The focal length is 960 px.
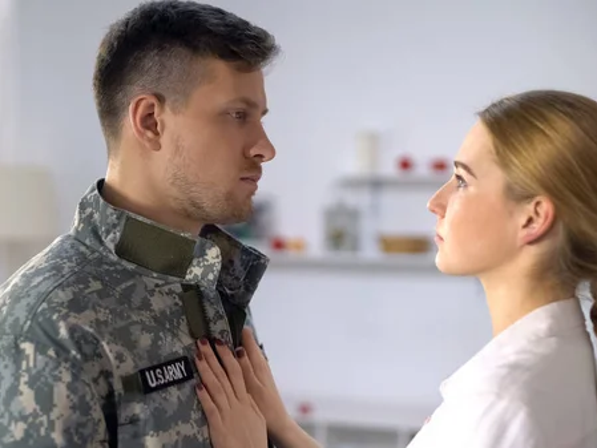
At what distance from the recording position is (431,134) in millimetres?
4768

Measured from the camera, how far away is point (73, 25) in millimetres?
5152

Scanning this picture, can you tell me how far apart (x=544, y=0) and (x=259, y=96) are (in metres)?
3.40

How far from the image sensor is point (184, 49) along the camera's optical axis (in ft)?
5.11

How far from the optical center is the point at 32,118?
5.18 m

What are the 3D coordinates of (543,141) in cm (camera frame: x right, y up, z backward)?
(36, 12, -142)

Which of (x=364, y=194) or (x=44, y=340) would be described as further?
(x=364, y=194)

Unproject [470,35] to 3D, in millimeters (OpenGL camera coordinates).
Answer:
(834, 919, -4728)

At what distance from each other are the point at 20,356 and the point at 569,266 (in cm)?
81

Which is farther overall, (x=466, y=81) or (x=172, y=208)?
(x=466, y=81)

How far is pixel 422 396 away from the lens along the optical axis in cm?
481

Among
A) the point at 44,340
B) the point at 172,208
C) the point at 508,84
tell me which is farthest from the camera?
the point at 508,84

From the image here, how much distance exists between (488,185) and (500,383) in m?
0.31

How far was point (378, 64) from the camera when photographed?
484cm

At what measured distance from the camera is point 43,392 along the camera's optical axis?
4.10 feet

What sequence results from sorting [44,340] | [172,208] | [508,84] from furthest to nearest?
1. [508,84]
2. [172,208]
3. [44,340]

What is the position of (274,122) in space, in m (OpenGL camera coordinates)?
(-0.12, 0.52, -4.98)

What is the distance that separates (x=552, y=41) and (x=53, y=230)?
251 cm

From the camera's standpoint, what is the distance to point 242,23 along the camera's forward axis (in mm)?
1579

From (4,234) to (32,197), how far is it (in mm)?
251

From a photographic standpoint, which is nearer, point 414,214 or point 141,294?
point 141,294

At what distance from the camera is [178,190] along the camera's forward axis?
5.07 ft

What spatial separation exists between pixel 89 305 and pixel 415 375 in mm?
3650
